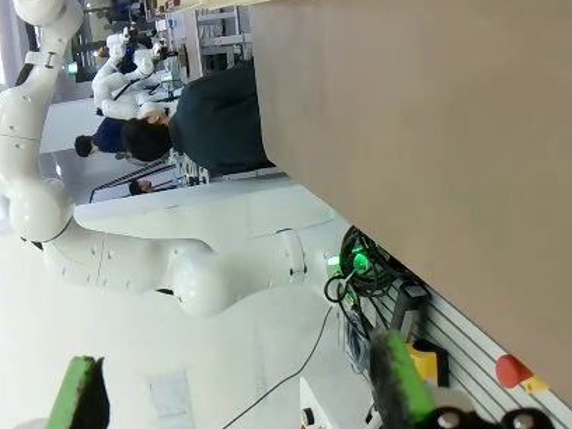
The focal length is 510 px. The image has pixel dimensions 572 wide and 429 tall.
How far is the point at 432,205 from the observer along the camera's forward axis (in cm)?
51.9

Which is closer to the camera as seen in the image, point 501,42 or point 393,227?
point 501,42

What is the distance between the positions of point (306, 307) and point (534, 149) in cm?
194.9

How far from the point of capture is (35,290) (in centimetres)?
183.3

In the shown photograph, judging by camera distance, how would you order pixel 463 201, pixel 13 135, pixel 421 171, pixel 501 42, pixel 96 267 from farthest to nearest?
pixel 96 267 → pixel 13 135 → pixel 421 171 → pixel 463 201 → pixel 501 42

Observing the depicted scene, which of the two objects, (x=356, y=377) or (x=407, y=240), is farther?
(x=356, y=377)

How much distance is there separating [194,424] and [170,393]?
239 mm

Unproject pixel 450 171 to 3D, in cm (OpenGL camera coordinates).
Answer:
(16.1, 4.1, -47.6)

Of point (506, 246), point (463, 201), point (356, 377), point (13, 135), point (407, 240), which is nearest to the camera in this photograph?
point (506, 246)

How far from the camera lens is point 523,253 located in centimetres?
39.3

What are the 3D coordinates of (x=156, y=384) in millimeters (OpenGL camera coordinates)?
(-573, -767, -2129)

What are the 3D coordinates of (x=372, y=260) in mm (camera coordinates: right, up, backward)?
(164, -86, -951)

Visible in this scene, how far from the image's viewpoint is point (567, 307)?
1.142ft

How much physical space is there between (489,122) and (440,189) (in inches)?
4.37

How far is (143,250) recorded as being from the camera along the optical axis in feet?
3.081

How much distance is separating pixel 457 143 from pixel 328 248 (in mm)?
578

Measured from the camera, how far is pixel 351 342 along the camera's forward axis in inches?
43.71

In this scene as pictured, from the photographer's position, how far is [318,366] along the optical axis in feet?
4.181

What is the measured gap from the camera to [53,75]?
850mm

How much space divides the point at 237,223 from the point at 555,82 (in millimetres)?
1661

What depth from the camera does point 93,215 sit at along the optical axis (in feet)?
5.841

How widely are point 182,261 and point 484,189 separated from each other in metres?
0.642

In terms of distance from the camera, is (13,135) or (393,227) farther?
(13,135)
